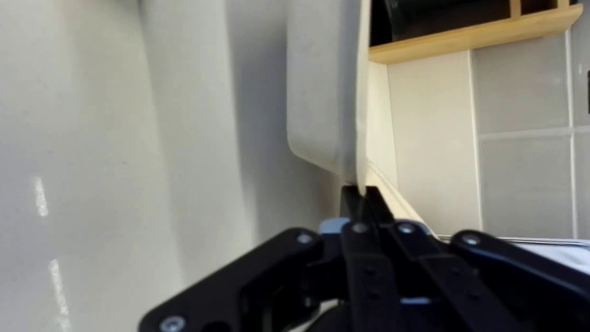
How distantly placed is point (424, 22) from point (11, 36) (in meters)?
0.424

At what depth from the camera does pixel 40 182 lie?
12.7cm

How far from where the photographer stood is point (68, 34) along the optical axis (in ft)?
0.454

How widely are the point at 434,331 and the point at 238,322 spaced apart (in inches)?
1.72

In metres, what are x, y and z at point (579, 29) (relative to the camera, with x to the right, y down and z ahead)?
(0.312, -0.150, 0.441)

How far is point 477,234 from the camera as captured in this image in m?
0.122

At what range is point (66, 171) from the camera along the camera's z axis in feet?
0.442

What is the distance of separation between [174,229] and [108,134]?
53 mm

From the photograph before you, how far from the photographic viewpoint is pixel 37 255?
0.124 m

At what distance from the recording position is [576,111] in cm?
45.9

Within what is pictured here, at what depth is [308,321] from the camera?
0.119 metres

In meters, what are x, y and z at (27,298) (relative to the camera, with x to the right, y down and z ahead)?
(-0.084, 0.042, 0.121)

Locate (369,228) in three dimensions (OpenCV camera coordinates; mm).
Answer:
(24, 21, 129)

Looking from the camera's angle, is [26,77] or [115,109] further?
[115,109]

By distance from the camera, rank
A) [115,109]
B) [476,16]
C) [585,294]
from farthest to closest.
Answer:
[476,16], [115,109], [585,294]

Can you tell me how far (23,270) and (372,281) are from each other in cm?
10.7

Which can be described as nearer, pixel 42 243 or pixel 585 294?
pixel 585 294

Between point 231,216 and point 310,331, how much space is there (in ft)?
0.441

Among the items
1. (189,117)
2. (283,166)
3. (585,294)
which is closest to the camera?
(585,294)

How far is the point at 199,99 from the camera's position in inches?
7.81

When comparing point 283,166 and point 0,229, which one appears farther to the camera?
point 283,166

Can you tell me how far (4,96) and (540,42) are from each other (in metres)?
0.514

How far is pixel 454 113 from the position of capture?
1.635 feet
